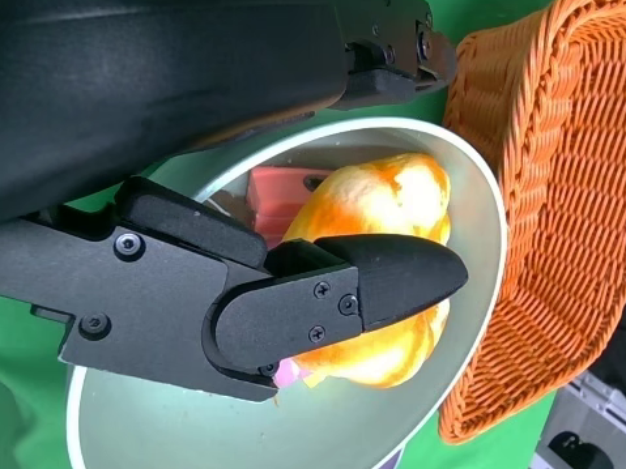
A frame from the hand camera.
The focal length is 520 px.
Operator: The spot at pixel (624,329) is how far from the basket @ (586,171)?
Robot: They're about 0.676 m apart.
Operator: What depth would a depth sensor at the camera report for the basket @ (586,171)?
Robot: That's 0.373 m.
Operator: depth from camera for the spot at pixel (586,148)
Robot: Estimated at 0.368 m.
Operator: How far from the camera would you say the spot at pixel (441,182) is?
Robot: About 0.226 m.
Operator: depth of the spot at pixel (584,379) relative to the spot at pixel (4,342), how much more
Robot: 0.756 m farther.
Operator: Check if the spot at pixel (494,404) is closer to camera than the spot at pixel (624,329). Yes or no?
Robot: Yes.
